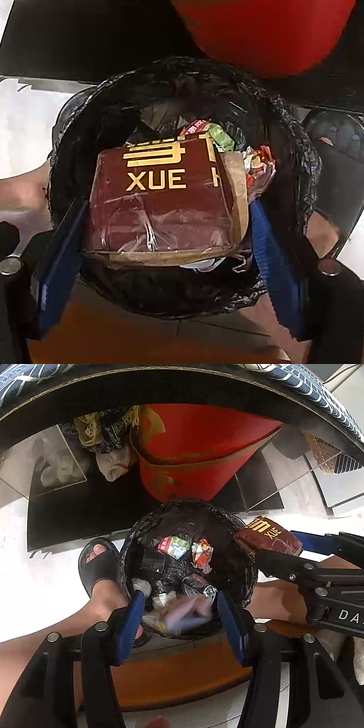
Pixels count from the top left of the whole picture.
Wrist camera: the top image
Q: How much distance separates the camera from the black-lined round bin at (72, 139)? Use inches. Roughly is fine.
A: I'd estimate 13 in.
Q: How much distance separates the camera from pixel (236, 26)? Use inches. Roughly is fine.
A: I'd estimate 9 in.
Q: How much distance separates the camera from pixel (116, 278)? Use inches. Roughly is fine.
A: I'd estimate 13 in.
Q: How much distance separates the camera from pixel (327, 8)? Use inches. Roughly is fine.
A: I'd estimate 8 in.
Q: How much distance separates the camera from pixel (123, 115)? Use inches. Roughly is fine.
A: I'd estimate 14 in.
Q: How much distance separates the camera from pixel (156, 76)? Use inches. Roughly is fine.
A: I'd estimate 12 in.
